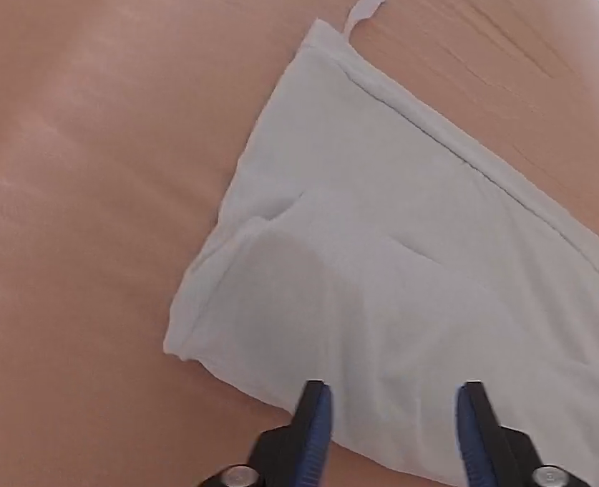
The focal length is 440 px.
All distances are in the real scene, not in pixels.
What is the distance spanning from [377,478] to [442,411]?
4.8 cm

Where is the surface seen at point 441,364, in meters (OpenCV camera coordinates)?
(0.071, 0.061, 0.210)

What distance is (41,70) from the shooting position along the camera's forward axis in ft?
0.594

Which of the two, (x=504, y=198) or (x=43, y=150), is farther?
(x=504, y=198)

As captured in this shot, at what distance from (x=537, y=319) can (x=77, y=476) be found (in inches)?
10.87

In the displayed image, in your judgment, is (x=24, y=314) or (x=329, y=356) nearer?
(x=24, y=314)

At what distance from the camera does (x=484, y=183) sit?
0.289 meters

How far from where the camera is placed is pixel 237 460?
160 millimetres

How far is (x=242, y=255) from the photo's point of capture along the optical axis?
18.5cm

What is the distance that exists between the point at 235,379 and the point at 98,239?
79mm

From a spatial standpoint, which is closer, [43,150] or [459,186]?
[43,150]

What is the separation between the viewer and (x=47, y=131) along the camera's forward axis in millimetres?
173

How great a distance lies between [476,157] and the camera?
11.63 inches

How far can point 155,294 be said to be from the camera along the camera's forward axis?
17.2 centimetres

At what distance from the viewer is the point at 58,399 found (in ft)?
0.460

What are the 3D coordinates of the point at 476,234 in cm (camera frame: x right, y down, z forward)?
(11.1, -0.7, 26.4)

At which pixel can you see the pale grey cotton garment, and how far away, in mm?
(419, 276), 228 mm

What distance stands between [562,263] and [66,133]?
339mm

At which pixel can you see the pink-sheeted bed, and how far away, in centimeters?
[39, 74], 18.0 centimeters
